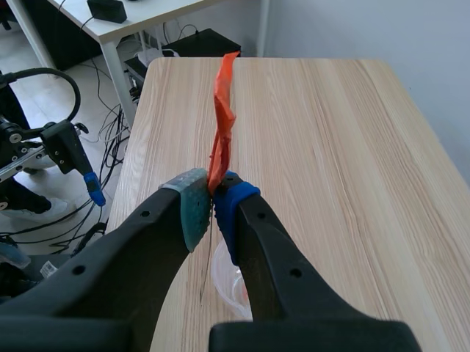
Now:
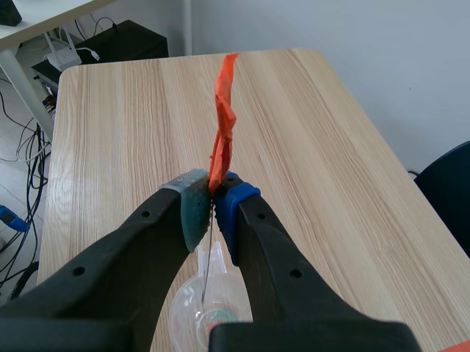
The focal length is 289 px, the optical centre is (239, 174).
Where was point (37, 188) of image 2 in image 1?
[109, 167]
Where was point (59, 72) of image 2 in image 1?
[146, 66]
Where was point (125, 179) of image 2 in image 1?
[190, 153]
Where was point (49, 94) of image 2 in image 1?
[133, 86]
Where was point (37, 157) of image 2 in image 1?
[114, 139]
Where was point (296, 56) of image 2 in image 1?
[363, 65]
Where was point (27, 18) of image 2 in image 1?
[131, 18]
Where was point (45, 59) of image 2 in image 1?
[136, 56]
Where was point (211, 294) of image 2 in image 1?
hidden
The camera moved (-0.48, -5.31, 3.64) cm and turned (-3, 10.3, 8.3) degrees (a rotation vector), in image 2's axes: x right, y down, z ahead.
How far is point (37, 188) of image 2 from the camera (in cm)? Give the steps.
In image 1: (109, 167)
Lens distortion: small
Without the rotation = (109, 167) rotated by (3, -10.3, -8.3) degrees = (39, 175)
Disparity in y = 175 - 188 = -13 px
Pixels from centre = 175 - 174 = 1 px
Depth = (focal length · move down - pixels from centre · move ahead) / disparity = (289 · (-5.31) - 1 · 3.64) / (-13) = (-1534.59 - 3.64) / (-13) = -1538.23 / (-13) = 118.3 cm
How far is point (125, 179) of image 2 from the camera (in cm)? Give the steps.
In image 1: (190, 153)
Lens distortion: small
Without the rotation = (190, 153) rotated by (3, -10.3, -8.3) degrees = (130, 148)
Disparity in y = 148 - 179 = -31 px
Pixels from centre = 148 - 174 = -26 px
Depth = (focal length · move down - pixels from centre · move ahead) / disparity = (289 · (-5.31) - (-26) · 3.64) / (-31) = (-1534.59 - (-94.64)) / (-31) = -1439.95 / (-31) = 46.5 cm
